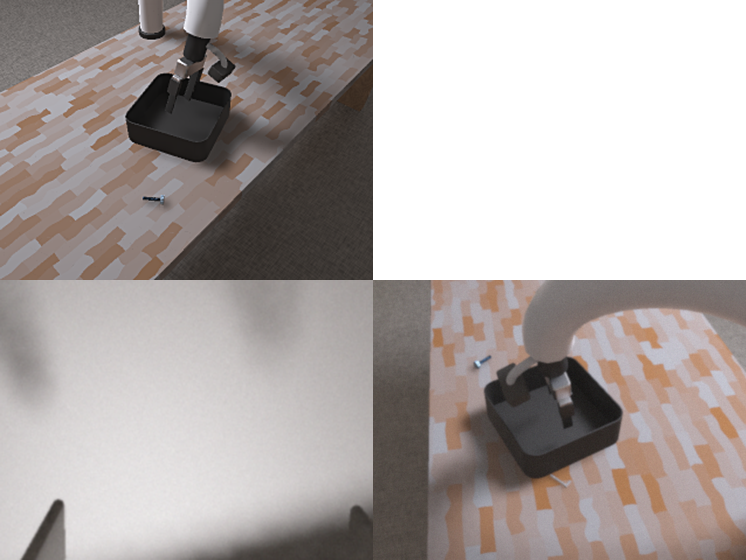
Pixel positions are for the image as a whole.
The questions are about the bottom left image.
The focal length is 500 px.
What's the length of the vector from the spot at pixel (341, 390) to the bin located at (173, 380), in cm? ~6.3 centimeters
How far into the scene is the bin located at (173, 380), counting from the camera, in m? ~0.168 meters
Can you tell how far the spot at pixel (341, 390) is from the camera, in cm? ~18.4 centimeters
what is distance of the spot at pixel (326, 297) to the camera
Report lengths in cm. ~16.7 centimeters
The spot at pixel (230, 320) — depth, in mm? ~163 millimeters
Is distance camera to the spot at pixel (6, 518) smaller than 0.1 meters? nope
